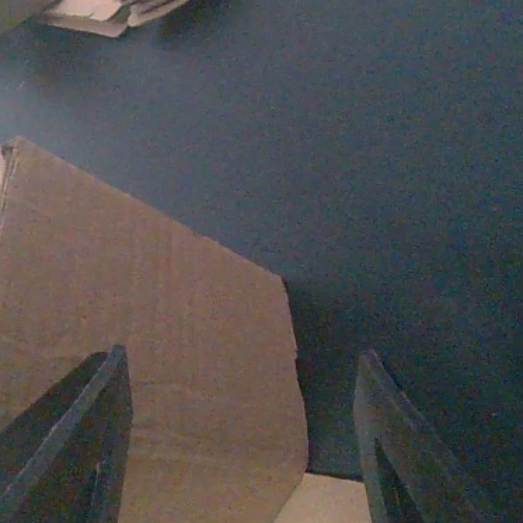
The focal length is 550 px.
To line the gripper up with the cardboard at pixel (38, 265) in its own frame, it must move 1.6 cm up.
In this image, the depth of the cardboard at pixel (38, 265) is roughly 9.9 cm.
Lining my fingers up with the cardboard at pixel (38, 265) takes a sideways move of 3.7 cm left.
